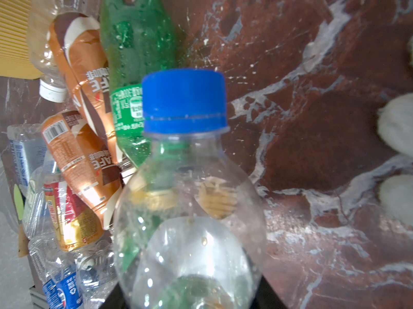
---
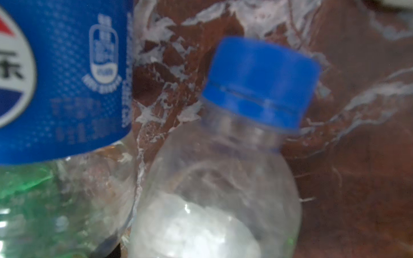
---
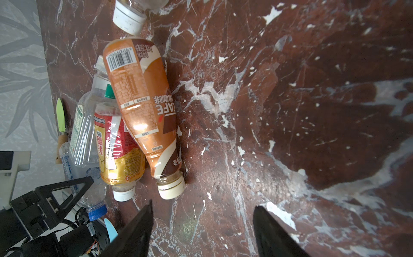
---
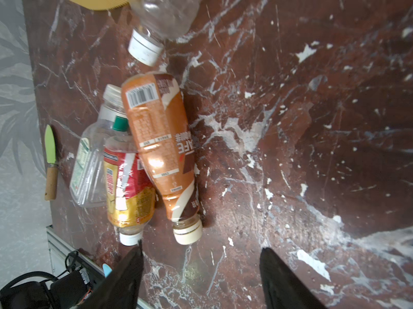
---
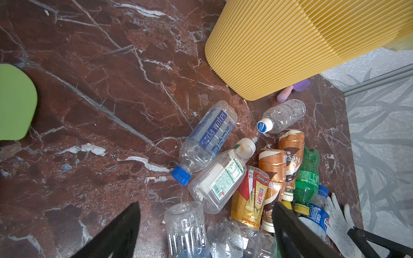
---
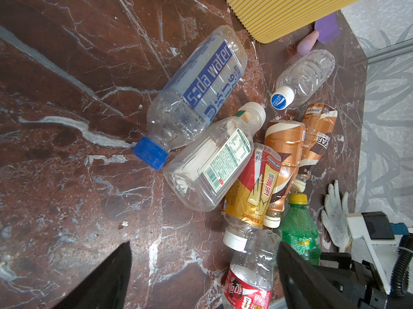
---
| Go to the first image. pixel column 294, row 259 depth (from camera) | 5.6 inches |
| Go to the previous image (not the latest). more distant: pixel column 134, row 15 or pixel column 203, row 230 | pixel column 134, row 15 |
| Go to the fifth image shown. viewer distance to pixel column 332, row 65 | 9.4 inches |
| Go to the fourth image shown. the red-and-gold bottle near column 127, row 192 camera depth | 7.8 inches |
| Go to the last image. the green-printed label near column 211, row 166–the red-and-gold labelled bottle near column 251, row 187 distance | 3.2 inches |
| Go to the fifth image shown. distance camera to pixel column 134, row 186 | 9.3 inches |
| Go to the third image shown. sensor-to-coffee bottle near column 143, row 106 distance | 5.6 inches |
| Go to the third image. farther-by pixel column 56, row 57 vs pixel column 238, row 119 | 11.2 inches |
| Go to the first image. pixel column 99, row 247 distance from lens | 9.0 inches |
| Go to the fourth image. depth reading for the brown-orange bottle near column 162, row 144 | 6.2 inches |
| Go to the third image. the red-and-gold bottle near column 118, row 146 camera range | 7.2 inches |
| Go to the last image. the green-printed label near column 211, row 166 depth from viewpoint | 6.6 inches |
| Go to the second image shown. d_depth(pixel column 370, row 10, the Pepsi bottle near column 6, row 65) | 1.6 inches |
